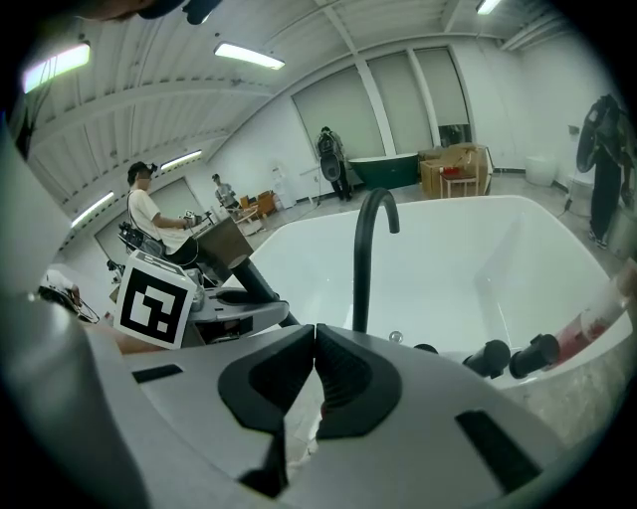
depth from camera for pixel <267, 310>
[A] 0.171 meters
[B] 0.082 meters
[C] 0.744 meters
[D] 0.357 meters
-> [A] 0.171 meters
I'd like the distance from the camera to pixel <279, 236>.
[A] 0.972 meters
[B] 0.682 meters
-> [A] 0.972 meters
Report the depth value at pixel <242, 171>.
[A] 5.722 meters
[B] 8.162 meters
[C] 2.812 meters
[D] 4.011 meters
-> [D] 4.011 meters
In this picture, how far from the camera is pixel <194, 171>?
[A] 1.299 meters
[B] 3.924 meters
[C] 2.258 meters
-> [B] 3.924 meters
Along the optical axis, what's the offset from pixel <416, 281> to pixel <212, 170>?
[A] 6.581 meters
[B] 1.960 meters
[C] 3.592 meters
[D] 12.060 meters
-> [C] 3.592 meters
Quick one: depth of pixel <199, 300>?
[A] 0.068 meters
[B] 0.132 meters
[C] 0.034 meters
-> [B] 0.132 meters
